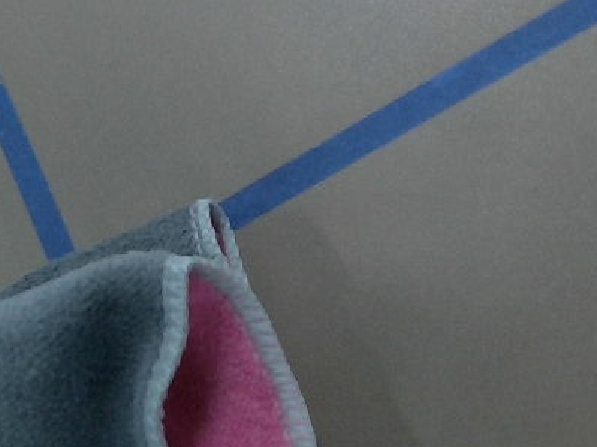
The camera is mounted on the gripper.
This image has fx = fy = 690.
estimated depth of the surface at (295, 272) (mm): 197
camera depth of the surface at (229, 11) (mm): 216
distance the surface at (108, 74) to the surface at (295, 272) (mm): 91
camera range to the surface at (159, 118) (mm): 215
